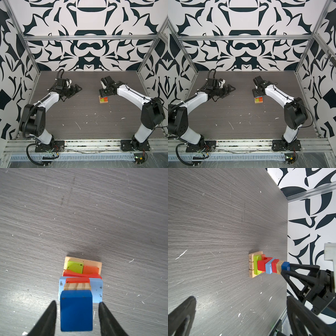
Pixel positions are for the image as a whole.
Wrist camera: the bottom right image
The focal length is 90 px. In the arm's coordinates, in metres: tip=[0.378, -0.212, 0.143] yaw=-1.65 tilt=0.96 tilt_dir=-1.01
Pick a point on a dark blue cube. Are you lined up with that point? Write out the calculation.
Dark blue cube: at (285, 265)
Spot straight below the gripper: (188, 279)
Gap right in the picture ≈ 0.206 m
Gap up in the picture ≈ 0.012 m
Picture right, in the arm's axes = (cos(yaw), sin(yaw)) = (cos(-1.65), sin(-1.65)) = (-0.079, -0.997)
Picture up, in the arm's axes = (-sin(yaw), cos(yaw)) = (0.997, -0.079)
Move = gap right × picture right + gap up × picture up = 0.206 × (-0.079, -0.997) + 0.012 × (0.997, -0.079) = (-0.004, -0.206) m
Goal = tip + move = (0.378, -0.212) + (-0.004, -0.206) = (0.374, -0.418) m
Distance to move = √((-0.004)² + (-0.206)²) = 0.206 m
Lined up (within 0.02 m)? 0.206 ≥ 0.02, so no
